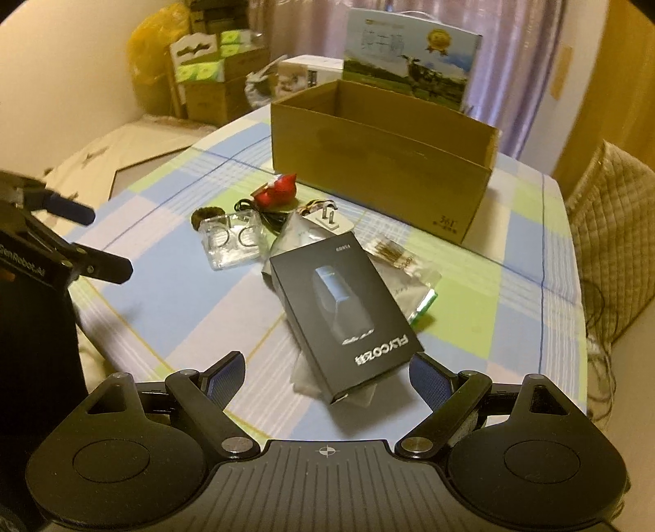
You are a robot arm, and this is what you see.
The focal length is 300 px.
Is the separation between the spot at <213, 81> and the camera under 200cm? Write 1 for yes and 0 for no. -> 1
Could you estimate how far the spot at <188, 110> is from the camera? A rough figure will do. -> 125cm.
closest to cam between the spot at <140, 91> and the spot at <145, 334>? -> The spot at <145, 334>.
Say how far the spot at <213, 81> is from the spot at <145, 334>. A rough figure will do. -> 127cm.
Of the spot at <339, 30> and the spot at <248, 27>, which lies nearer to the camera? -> The spot at <339, 30>.
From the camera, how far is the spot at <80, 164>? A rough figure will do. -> 109cm.
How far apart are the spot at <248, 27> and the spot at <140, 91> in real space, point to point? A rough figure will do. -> 87cm.
